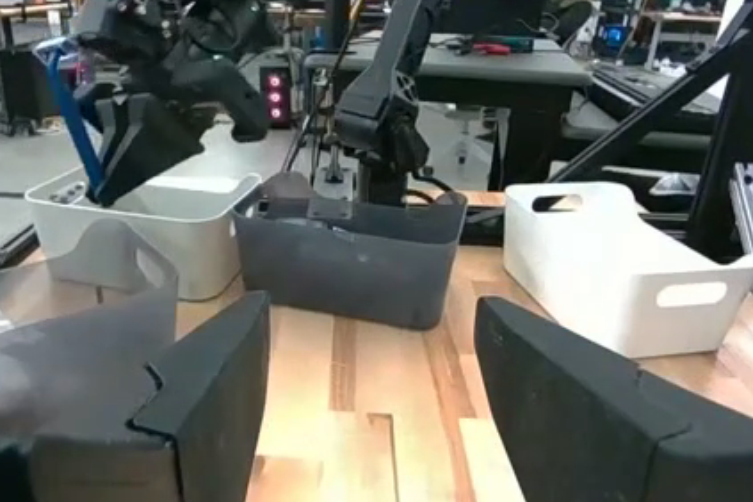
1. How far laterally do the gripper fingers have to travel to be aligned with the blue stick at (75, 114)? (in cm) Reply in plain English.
Around 18.7 cm left.
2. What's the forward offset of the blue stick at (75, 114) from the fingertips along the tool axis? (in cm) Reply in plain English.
31.4 cm from the fingertips.
